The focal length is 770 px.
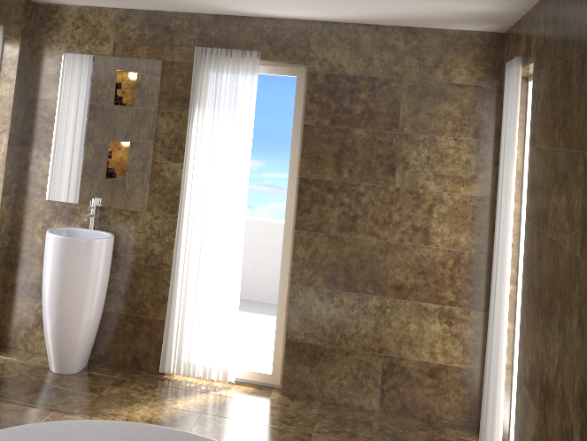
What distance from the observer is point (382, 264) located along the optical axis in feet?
17.3

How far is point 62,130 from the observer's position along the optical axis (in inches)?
216

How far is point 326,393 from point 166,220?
60.4 inches

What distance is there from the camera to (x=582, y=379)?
9.00 ft

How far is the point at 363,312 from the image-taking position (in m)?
5.33

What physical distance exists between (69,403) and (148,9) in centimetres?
260

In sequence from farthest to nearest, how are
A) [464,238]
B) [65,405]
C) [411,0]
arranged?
[464,238], [65,405], [411,0]

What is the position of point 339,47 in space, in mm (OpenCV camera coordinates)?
(323, -1163, 5150)

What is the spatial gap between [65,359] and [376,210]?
2266 mm

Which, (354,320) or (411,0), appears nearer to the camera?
(411,0)

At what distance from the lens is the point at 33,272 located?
5.63m

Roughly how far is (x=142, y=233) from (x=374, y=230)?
1.60 metres

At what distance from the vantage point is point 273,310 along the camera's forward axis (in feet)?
25.5

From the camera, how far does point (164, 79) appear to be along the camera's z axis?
5.34 m

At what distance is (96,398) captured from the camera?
5.01m

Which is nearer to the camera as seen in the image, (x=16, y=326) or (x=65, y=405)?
(x=65, y=405)

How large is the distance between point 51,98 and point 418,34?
8.76 feet

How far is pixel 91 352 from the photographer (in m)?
5.63

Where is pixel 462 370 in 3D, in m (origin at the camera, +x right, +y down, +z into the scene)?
(1.05, 0.90, 5.29)

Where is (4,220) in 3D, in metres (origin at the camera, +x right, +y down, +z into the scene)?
(-2.07, 0.01, 5.50)

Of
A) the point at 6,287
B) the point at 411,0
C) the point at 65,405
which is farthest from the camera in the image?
the point at 6,287

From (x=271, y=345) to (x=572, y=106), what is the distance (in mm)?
4123

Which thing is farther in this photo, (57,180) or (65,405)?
(57,180)
